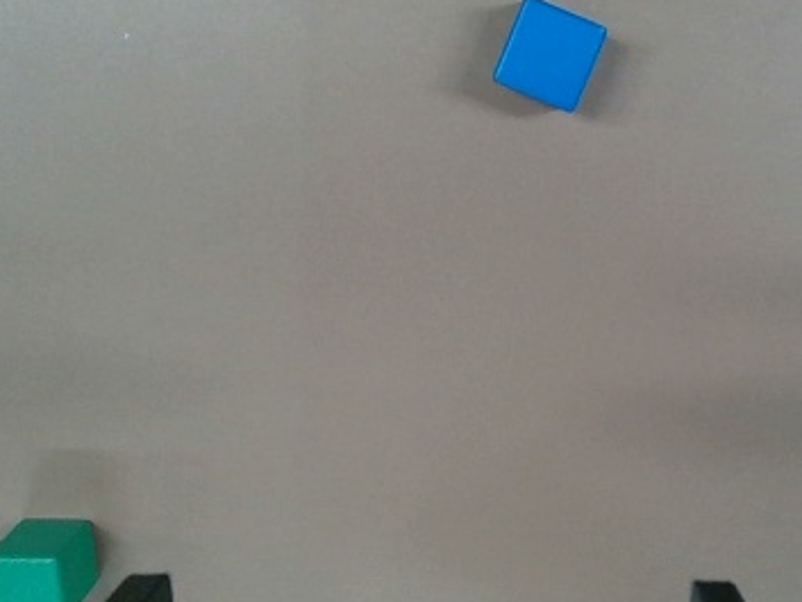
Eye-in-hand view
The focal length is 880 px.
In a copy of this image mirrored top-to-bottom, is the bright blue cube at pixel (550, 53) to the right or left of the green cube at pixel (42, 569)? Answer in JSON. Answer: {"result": "right"}
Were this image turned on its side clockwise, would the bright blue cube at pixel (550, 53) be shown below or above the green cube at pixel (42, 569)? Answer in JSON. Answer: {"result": "below"}
